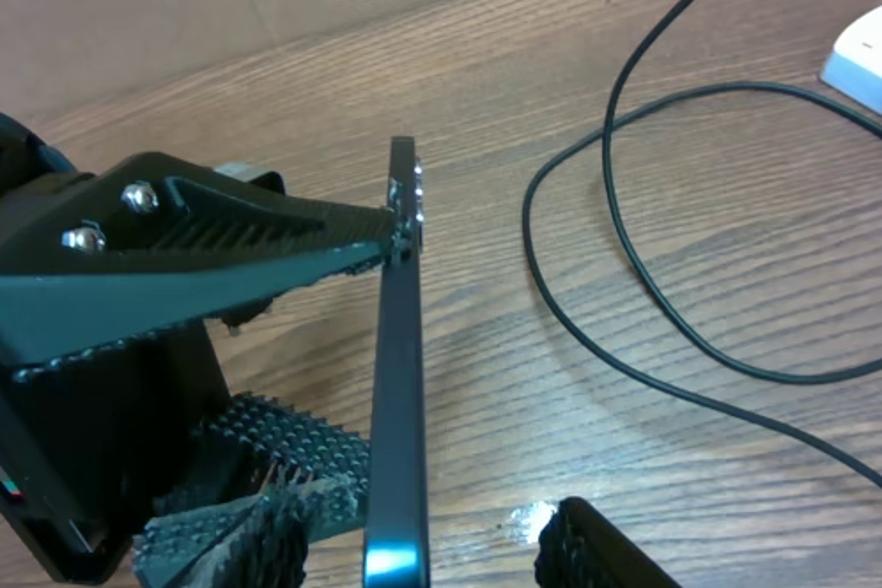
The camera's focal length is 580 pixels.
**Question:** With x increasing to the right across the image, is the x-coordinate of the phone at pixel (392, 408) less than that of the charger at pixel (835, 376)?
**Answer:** Yes.

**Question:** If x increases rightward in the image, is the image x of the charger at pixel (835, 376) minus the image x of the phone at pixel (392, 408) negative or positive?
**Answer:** Positive.

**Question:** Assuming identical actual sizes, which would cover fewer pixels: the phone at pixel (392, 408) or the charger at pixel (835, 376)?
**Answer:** The charger.

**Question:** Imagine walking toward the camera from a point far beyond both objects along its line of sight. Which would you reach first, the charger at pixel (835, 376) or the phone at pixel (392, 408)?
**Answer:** The charger.

